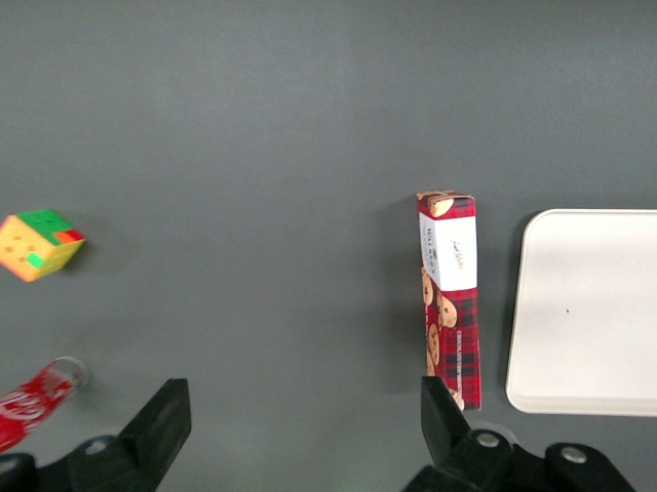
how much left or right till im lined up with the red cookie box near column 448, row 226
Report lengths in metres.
0.126m to the right
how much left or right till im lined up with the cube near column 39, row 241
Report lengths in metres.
0.315m to the left
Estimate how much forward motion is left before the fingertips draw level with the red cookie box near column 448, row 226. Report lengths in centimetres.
~22.9cm
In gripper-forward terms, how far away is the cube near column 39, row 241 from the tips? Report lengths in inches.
~11.4in
